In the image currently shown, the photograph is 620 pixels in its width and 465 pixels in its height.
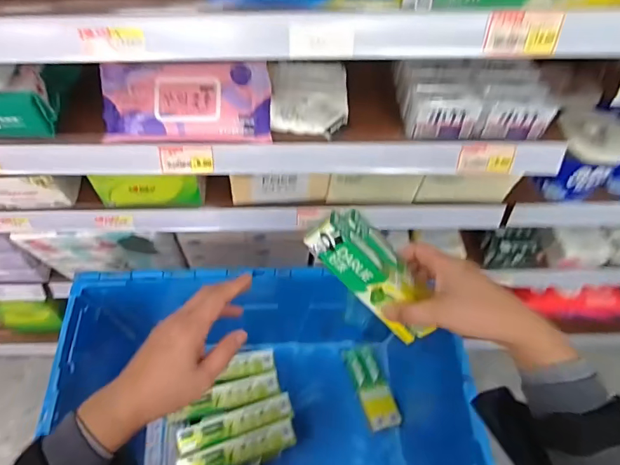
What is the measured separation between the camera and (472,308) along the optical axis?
0.382m

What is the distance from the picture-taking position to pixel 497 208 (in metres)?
0.727

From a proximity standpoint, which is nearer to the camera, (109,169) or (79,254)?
(109,169)

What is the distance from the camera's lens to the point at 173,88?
1.677 feet

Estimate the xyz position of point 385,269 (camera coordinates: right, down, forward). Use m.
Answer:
(0.069, 0.033, 0.411)

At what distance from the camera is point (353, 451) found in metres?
0.817

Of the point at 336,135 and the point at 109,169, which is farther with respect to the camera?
the point at 109,169

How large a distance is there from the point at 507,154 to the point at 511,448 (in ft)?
1.135

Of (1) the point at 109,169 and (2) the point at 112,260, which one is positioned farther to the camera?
(2) the point at 112,260

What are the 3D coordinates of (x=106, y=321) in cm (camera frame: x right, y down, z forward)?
(-35.2, 15.2, 71.5)

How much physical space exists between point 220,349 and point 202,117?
0.289m

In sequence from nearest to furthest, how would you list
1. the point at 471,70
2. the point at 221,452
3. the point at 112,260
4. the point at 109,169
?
the point at 471,70
the point at 109,169
the point at 221,452
the point at 112,260

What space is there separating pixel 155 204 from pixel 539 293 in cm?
102.2

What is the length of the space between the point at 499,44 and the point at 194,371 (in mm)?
419

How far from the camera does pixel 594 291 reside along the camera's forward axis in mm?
1190

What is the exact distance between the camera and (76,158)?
0.595 meters

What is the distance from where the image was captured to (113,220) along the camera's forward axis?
0.684 m

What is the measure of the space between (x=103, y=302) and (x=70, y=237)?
5.05 inches

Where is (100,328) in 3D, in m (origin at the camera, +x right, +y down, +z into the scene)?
(-0.358, 0.162, 0.705)

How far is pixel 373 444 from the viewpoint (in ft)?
2.723

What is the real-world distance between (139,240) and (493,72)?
0.612 meters

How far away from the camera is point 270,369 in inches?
30.91

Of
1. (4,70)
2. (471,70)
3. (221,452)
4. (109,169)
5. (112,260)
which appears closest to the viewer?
(4,70)
